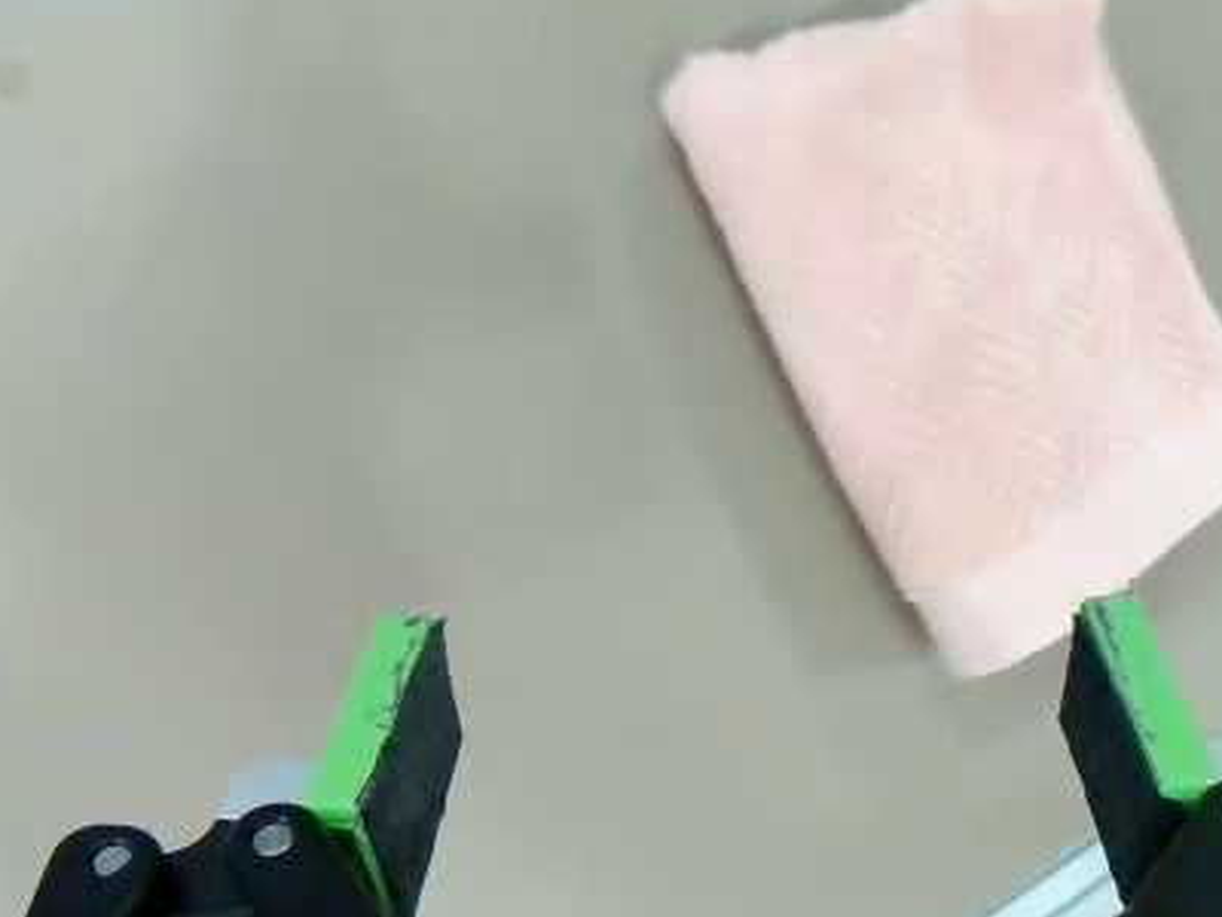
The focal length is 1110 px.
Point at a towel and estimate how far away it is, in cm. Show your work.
Pixel: (1034, 401)
Opposite edges: (872, 23), (1129, 581)
Size in pixels = √((1129 - 872)² + (581 - 23)²) = 614 px
Actual size ≈ 24.8 cm
Depth = focal length × actual size / size in pixels = 1110 × 24.8 / 614 = 44.8 cm
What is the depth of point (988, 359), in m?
0.42
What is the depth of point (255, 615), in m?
0.38
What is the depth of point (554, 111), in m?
0.45
